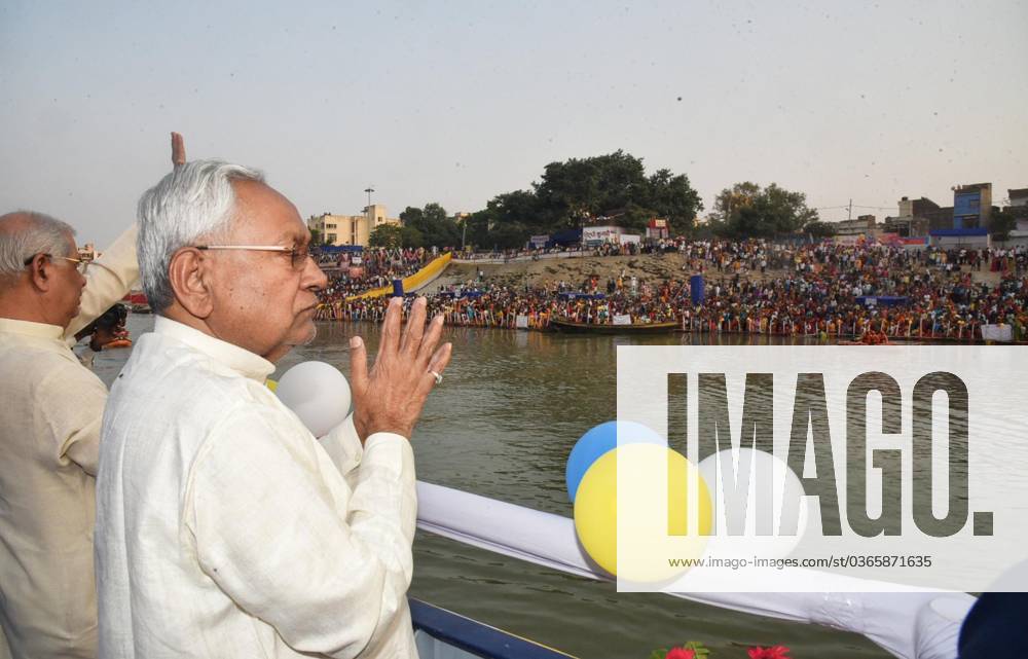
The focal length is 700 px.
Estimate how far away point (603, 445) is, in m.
2.02
